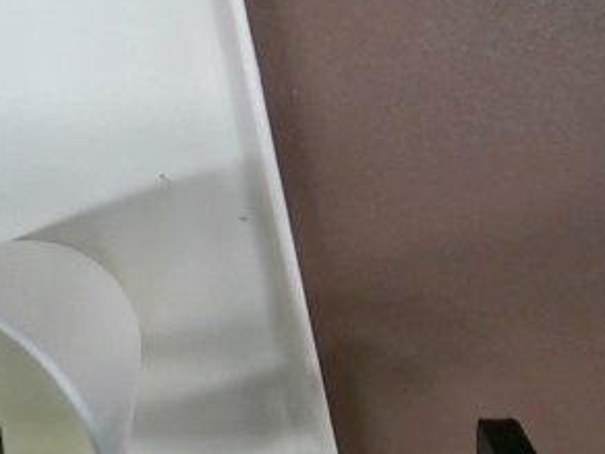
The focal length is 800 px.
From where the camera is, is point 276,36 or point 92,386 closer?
point 92,386

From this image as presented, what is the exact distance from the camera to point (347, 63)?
0.690 ft

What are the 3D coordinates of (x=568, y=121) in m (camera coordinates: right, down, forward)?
(0.071, -0.029, 0.214)

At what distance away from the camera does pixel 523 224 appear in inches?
8.63

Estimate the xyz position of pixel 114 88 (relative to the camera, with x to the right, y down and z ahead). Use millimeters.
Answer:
(-49, -37, 208)

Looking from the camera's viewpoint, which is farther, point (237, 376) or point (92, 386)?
point (237, 376)

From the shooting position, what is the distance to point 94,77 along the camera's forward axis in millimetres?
208

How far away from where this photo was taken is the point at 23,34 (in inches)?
8.09

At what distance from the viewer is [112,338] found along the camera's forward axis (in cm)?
18.7

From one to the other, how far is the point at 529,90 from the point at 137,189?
108 mm

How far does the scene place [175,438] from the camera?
22.7 centimetres

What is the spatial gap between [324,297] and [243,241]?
0.089 ft

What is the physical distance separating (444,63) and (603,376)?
0.097m

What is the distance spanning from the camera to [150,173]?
213 mm

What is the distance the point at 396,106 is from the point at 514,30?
3.7 centimetres

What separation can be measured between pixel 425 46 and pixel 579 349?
9.3cm

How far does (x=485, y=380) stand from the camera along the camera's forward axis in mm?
227

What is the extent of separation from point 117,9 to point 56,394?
0.105 m

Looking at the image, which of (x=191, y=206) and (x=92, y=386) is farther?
(x=191, y=206)

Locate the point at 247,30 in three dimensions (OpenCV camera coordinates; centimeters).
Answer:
(-1.4, -5.0, 20.0)

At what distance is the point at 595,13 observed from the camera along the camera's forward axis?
0.209 meters
